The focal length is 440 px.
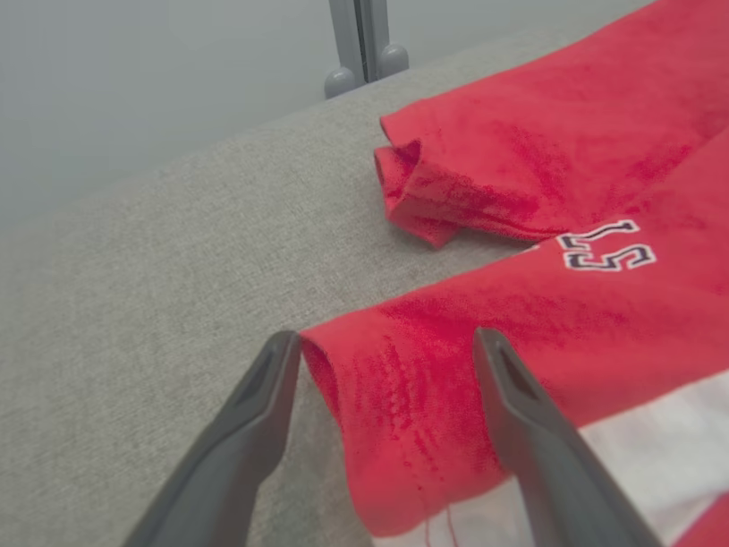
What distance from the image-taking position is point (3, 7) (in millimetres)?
346

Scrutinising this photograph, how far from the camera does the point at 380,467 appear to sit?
0.290ft

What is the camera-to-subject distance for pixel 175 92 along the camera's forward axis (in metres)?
0.439

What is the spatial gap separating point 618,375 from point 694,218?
55 millimetres

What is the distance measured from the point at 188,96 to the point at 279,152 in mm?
291

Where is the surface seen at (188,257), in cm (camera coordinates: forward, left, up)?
(16.5, 6.4, 0.6)

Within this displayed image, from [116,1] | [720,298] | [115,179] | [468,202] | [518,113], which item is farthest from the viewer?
[115,179]

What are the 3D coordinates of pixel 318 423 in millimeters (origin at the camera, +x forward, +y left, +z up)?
(111, 12, -39)

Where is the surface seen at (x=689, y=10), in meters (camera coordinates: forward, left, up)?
(0.173, -0.133, 0.108)

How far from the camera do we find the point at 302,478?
0.338ft

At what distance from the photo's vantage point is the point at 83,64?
39.2 cm

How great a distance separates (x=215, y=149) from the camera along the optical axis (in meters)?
0.228

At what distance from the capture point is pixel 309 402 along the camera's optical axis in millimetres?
115

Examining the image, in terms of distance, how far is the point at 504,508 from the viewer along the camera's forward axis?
0.260 feet

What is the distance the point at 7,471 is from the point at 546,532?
13.5 centimetres

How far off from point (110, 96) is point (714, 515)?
0.494 meters

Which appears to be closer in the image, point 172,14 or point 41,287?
point 41,287

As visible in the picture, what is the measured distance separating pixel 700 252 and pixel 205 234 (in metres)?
0.161

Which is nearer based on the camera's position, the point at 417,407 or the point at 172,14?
the point at 417,407

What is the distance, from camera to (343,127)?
0.715 feet

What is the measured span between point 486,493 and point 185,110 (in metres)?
0.467

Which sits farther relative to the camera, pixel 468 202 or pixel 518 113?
pixel 518 113

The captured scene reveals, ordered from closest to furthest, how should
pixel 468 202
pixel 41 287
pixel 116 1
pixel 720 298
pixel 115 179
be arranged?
pixel 720 298, pixel 468 202, pixel 41 287, pixel 116 1, pixel 115 179
